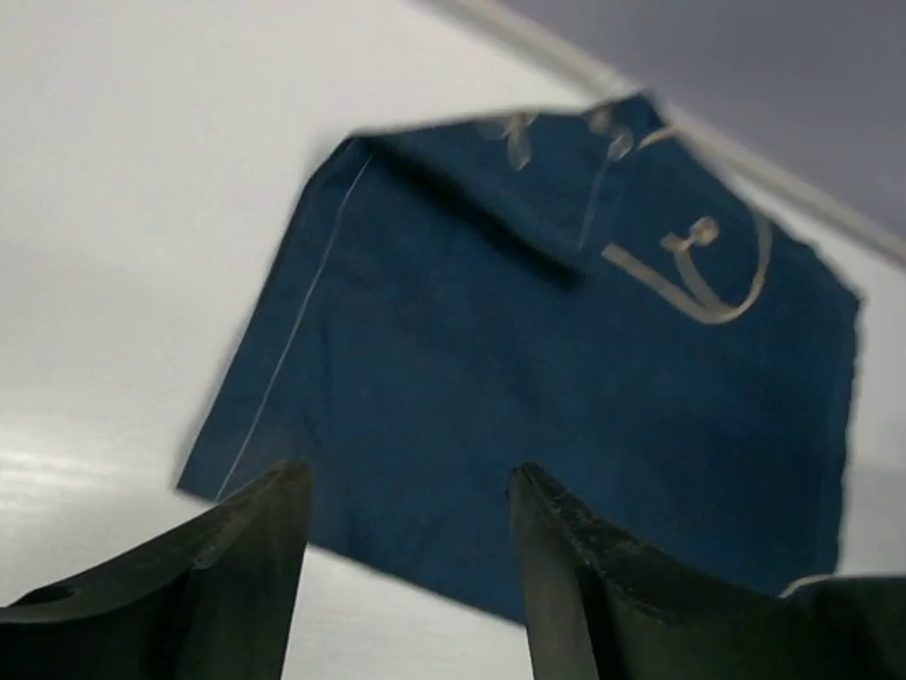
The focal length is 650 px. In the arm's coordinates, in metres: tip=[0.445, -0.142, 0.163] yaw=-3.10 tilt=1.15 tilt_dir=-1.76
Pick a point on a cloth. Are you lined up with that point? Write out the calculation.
Cloth: pixel (497, 296)
Spot straight below the gripper: (256, 506)
Offset right in the picture ≈ 0.128 m
Offset up in the picture ≈ 0.121 m
Picture right, in the arm's axes = (cos(yaw), sin(yaw)) = (cos(-3.10), sin(-3.10)) = (-0.999, -0.042)
Picture up, in the arm's axes = (-sin(yaw), cos(yaw)) = (0.042, -0.999)
Move = offset right × picture right + offset up × picture up = 0.128 × (-0.999, -0.042) + 0.121 × (0.042, -0.999) = (-0.123, -0.126) m
Goal = tip + move = (0.445, -0.142) + (-0.123, -0.126) = (0.322, -0.268) m
Length of the move = √((-0.123)² + (-0.126)²) = 0.176 m
Lined up (within 0.02 m)? 0.176 ≥ 0.02, so no
